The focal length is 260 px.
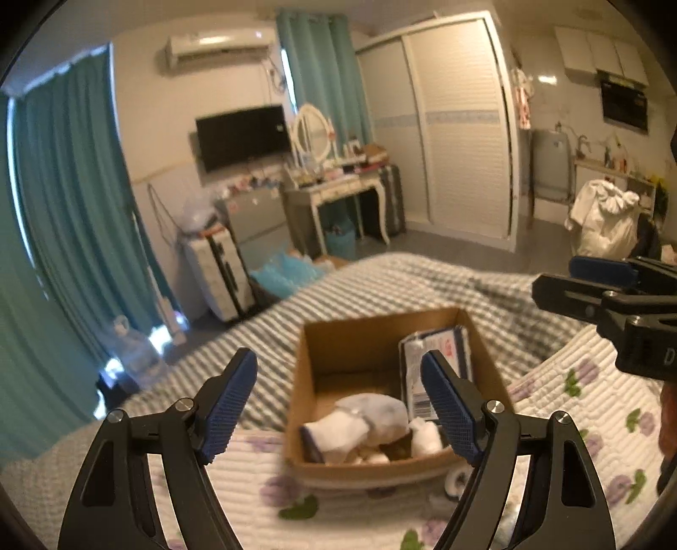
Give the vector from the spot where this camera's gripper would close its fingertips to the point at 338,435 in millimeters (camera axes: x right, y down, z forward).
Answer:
(2, 108, 87)

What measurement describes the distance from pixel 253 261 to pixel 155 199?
87.1cm

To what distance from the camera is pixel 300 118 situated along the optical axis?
180.7cm

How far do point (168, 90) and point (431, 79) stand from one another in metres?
2.047

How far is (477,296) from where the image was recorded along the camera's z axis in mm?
418

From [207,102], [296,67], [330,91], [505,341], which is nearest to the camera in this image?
[505,341]

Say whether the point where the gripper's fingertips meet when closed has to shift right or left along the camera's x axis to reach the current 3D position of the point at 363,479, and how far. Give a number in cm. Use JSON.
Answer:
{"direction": "right", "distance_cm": 2.4}

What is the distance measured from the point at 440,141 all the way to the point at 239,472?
7.814ft

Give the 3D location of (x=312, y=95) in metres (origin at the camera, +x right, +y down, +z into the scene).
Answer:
(-0.202, -1.634, 1.834)

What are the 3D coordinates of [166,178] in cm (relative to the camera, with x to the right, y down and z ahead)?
(-118.0, -73.4, 142.7)

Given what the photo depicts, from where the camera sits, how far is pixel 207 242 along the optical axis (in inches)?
53.83

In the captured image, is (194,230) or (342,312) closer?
(342,312)

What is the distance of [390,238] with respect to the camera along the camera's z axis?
7.868 feet

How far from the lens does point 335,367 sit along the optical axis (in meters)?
0.359

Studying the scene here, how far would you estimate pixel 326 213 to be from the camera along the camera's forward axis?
7.134 ft

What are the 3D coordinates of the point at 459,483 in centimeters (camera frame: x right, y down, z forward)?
(11.9, 19.3, 17.6)

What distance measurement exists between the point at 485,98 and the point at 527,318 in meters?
1.920

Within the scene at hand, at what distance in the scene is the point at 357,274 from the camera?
1.962ft

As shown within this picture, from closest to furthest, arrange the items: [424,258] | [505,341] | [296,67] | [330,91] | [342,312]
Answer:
[505,341] < [342,312] < [424,258] < [296,67] < [330,91]

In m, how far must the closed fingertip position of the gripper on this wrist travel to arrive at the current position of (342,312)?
0.357

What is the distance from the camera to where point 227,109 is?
1509mm

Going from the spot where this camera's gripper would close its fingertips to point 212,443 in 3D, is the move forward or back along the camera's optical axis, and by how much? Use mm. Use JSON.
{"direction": "back", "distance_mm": 64}

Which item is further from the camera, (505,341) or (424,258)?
(424,258)

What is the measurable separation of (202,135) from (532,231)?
118.22 inches

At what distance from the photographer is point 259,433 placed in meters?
0.286

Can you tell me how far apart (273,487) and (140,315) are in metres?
1.989

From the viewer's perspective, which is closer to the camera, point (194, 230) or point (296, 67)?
point (194, 230)
